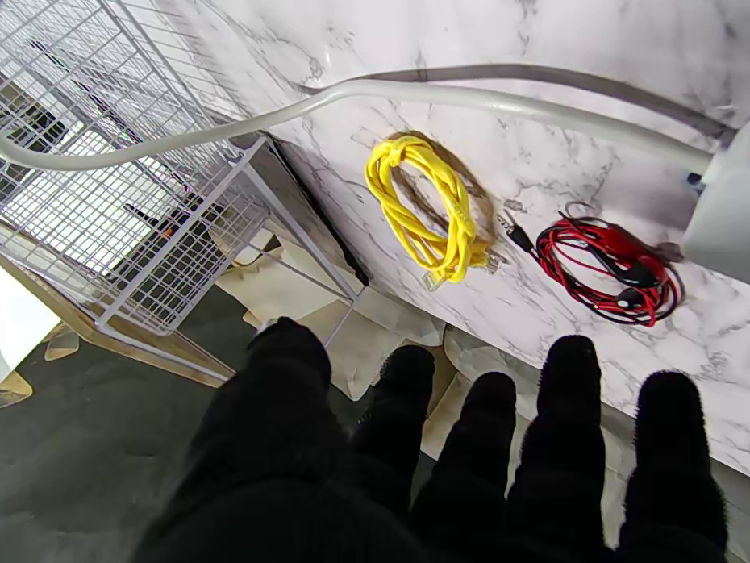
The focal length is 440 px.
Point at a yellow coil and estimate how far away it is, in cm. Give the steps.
Pixel: (451, 253)
Endpoints: (390, 140), (465, 273)
Span in the image = sqrt((465 - 390)**2 + (273 - 140)**2) = 153 px
True span ~ 8.6 cm
Distance from the camera = focal length * true span / span in the image = 440 * 8.6 / 153 = 24.7 cm
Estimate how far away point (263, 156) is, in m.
0.337
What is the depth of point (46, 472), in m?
0.813
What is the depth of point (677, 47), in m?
0.118
